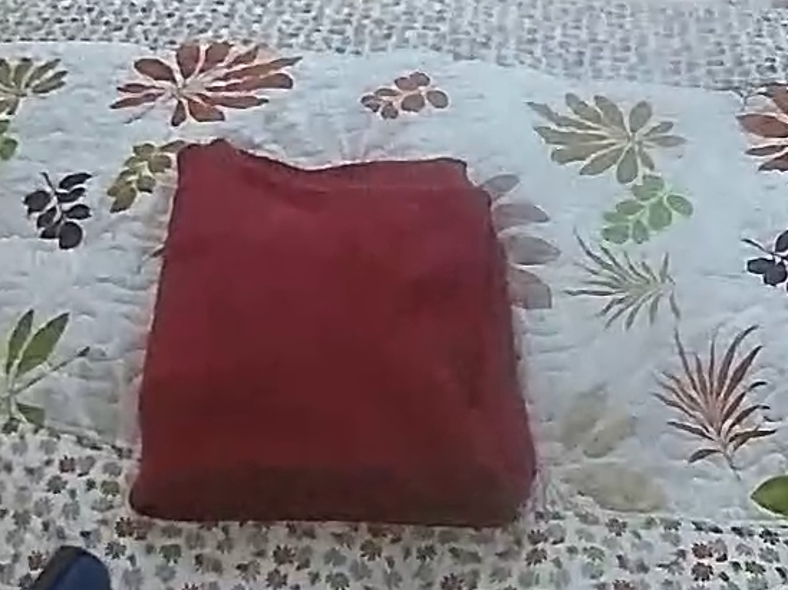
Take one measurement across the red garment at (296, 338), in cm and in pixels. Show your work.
Real span ≈ 23.2 cm
Edges: (151, 326), (515, 356)
Span in pixels = √((515 - 151)² + (356 - 326)²) = 365 px
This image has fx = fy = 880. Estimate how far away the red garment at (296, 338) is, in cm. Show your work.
Distance from the camera = focal length × real span / span in pixels = 880 × 23.2 / 365 = 55.9 cm
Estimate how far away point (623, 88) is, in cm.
81.5
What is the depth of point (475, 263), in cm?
57.8
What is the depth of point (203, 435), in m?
0.492
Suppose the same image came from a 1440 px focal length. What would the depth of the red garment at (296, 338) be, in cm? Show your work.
Distance from the camera = focal length × real span / span in pixels = 1440 × 23.2 / 365 = 91.5 cm
